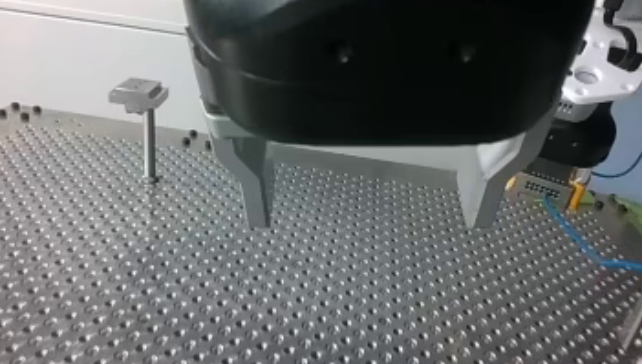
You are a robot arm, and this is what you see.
distance from the clip at (x=141, y=94) to the surface at (x=83, y=74)?
The estimated distance from the surface at (x=83, y=74) to the clip at (x=141, y=94) is 76.7 centimeters.

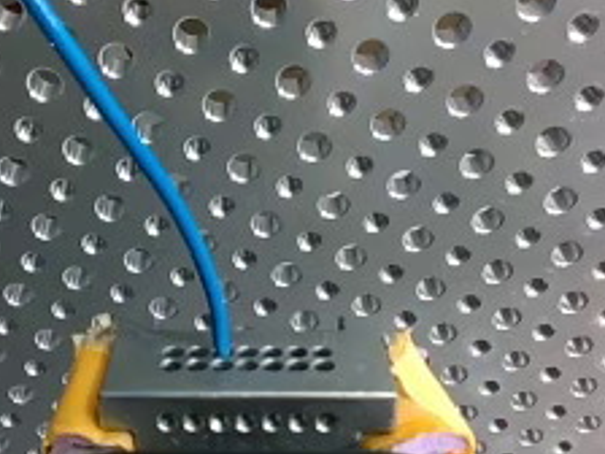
distance from the connector at (x=249, y=385) to the surface at (x=276, y=71)?
The estimated distance from the surface at (x=276, y=71) to the connector at (x=249, y=385) is 11.4 centimeters.

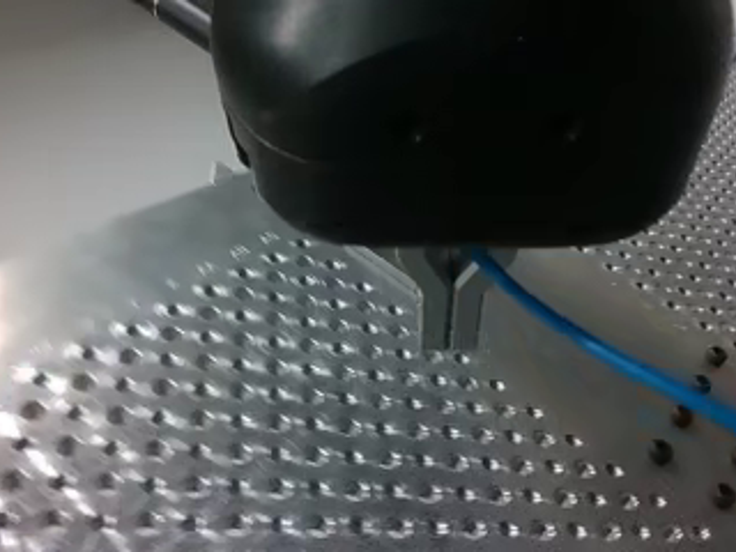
distance from the surface at (x=520, y=205) to the surface at (x=14, y=451)?
The estimated distance from the surface at (x=14, y=451) to the surface at (x=520, y=205) is 21.5 centimeters.

